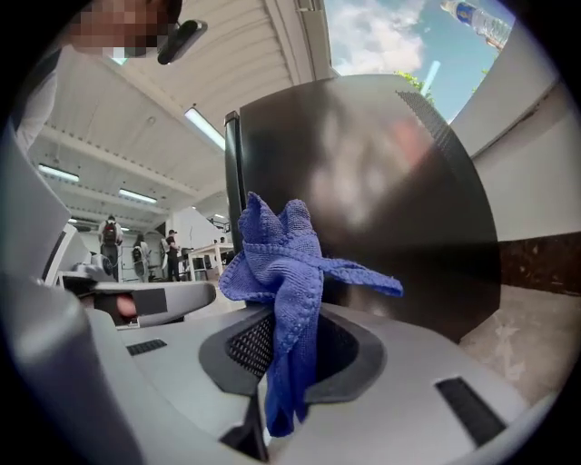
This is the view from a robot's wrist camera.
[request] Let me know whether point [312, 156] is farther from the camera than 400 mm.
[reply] no
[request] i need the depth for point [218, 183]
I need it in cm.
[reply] approximately 376.5 cm
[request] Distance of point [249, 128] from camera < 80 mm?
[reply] no
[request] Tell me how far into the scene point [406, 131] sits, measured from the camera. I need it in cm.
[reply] approximately 13.5 cm
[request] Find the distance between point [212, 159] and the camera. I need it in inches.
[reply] approximately 115.2 in
